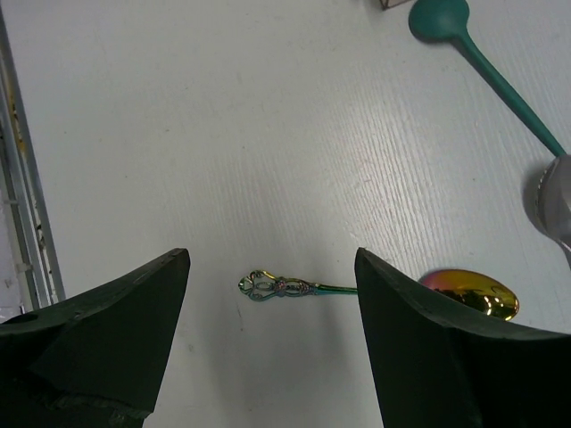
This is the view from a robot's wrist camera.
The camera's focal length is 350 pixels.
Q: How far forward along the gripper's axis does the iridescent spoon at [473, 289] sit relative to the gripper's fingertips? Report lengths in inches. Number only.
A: 1.4
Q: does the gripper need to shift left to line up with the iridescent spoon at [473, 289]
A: Nope
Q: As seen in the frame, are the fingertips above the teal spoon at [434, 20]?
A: Nope
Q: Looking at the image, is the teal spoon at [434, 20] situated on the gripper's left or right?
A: right
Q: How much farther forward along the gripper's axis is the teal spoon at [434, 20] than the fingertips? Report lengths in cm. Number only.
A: 20.8
